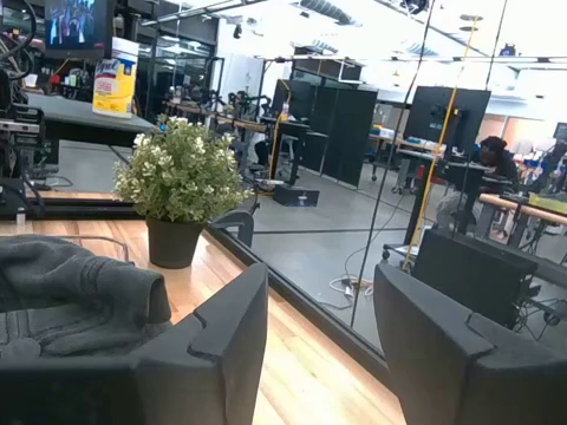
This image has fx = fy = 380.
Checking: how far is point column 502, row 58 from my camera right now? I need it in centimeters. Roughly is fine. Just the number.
454

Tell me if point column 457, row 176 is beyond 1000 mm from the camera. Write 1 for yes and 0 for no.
1

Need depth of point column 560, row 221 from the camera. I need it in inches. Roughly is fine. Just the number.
84

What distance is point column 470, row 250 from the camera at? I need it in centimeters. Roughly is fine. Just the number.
237

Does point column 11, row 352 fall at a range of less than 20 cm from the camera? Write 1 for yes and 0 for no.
0

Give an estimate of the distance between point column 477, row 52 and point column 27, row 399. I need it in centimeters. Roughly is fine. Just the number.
537

